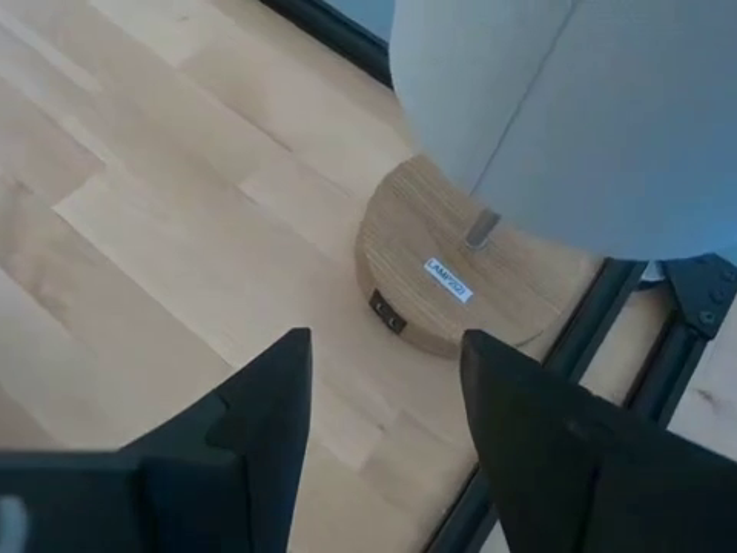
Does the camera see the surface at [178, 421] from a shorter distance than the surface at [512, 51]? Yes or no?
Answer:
yes
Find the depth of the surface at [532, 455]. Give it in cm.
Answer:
7.6 centimeters
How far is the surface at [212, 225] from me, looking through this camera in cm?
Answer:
33.3 centimeters
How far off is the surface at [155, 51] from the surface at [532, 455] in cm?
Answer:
41.0 centimeters
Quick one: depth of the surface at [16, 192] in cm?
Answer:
32.1 centimeters
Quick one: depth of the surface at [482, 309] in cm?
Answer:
30.1 centimeters
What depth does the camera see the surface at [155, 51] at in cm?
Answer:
37.9 centimeters
